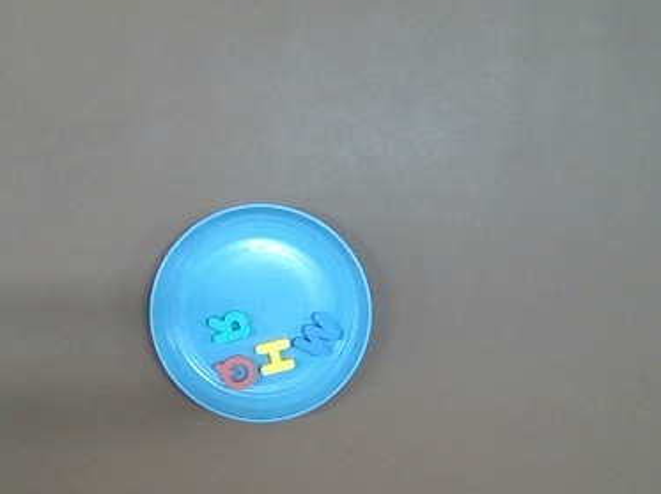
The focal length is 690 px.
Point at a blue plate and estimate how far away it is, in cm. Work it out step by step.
Pixel: (259, 294)
Opposite edges: (151, 312), (371, 312)
Size in the image = 371 - 151 = 220 px
True size ≈ 19.6 cm
Depth = focal length · true size / size in the image = 690 · 19.6 / 220 = 61.5 cm
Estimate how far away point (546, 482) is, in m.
0.663
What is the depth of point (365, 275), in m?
0.627
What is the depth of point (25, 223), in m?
0.622
